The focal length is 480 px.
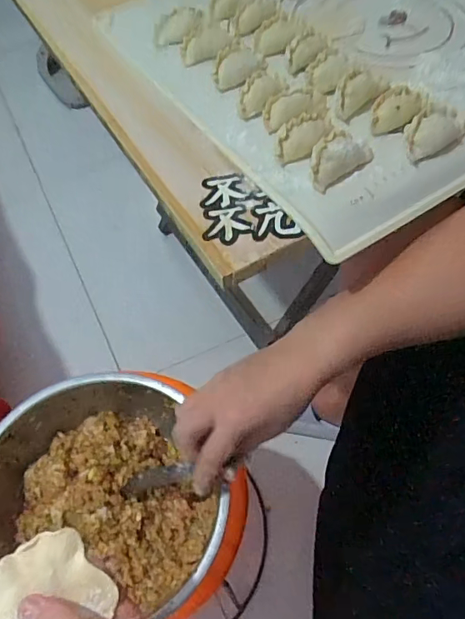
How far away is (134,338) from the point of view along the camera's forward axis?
3.352 ft

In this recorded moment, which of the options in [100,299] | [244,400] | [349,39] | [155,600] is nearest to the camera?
[244,400]

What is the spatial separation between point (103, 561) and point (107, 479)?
0.241ft

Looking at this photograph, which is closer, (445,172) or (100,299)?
(445,172)

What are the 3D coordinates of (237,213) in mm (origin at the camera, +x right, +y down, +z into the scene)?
(4, -72, 377)

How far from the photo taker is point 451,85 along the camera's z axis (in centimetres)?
44.8

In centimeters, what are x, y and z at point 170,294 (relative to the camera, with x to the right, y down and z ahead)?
(-12.8, -2.9, 100.1)

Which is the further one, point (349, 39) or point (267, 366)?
point (349, 39)

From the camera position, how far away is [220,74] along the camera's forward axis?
1.486ft

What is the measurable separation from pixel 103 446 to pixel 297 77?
0.393 meters

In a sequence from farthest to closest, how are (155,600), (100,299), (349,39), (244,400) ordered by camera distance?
(100,299) → (349,39) → (155,600) → (244,400)

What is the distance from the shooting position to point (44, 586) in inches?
10.24

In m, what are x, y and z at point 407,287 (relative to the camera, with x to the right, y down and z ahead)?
(0.134, -0.016, 0.373)

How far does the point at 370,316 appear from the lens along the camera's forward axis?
1.231 ft

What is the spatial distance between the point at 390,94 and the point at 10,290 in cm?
87.6

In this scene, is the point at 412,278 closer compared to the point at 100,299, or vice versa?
the point at 412,278

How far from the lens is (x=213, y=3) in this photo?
0.513 metres

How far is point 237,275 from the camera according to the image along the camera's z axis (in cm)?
34.9

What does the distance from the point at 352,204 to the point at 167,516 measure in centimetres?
32.8

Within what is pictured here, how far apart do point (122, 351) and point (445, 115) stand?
78.0 centimetres

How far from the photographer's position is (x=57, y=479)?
1.465ft

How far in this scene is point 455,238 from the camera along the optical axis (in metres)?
0.371

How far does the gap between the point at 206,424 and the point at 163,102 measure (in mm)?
293
